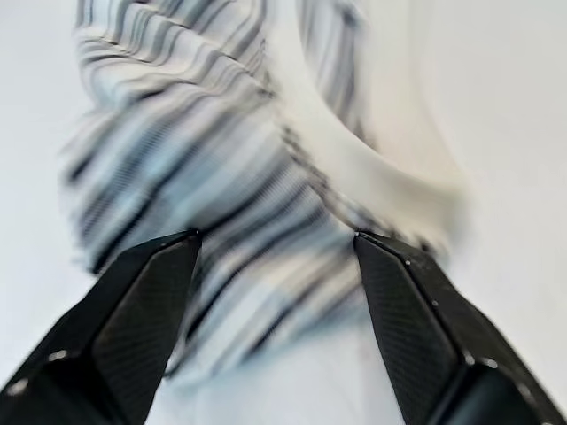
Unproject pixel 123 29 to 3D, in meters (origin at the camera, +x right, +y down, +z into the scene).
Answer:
(-0.078, -0.095, 0.129)

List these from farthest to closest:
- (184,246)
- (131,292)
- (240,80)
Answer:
(240,80), (184,246), (131,292)

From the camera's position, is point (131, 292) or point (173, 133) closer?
point (131, 292)

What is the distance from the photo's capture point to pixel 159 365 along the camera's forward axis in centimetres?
7.3

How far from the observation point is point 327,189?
98 millimetres

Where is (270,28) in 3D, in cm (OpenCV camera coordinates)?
(-0.7, -9.6, 13.0)

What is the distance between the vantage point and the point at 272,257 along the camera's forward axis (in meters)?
0.098

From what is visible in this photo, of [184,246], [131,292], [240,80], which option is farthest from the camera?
[240,80]

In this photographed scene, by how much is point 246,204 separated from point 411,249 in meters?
0.054

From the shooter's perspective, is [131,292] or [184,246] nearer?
[131,292]

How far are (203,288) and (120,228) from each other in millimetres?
36

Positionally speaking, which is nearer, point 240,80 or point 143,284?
point 143,284

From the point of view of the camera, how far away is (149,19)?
12.6cm

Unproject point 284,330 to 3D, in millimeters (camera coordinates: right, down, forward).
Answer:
(0, 37, 95)

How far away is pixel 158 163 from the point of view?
3.52 inches

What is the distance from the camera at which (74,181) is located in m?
0.096

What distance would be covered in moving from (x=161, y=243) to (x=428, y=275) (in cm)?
7.2

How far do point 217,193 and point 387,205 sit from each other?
0.205 feet

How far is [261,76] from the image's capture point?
4.75 inches

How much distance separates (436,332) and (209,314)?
0.079 meters

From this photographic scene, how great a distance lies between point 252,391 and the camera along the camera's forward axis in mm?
99

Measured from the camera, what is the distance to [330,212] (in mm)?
96

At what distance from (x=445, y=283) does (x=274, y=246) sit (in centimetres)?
5.5
